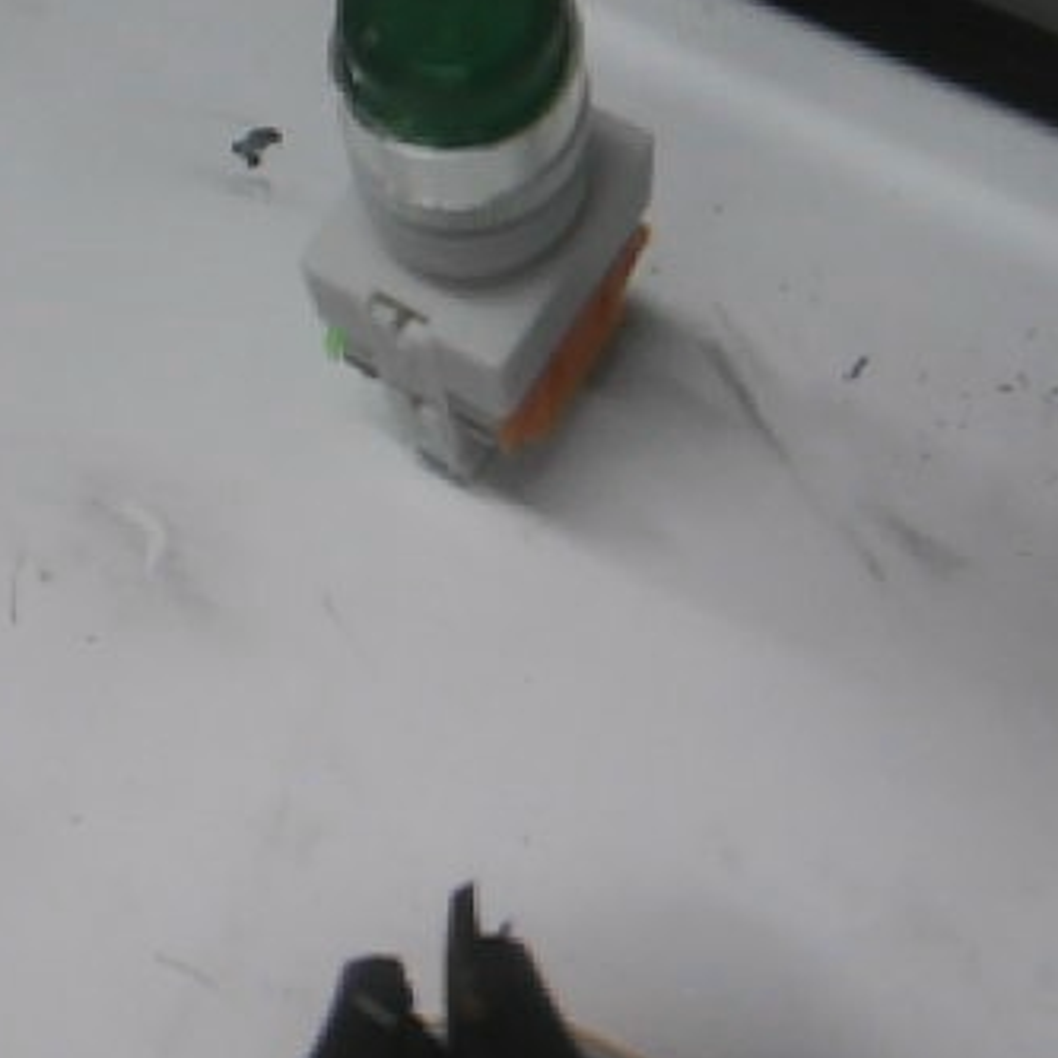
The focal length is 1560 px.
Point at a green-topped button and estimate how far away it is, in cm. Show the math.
Position in the image: (455, 7)
Endpoints: (338, 34), (570, 34)
Apparent size = 570 - 338 = 232 px
True size ≈ 2.4 cm
Depth = focal length * true size / apparent size = 1560 * 2.4 / 232 = 16.1 cm
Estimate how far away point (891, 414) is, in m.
0.229
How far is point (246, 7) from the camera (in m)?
0.263
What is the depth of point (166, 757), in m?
0.223
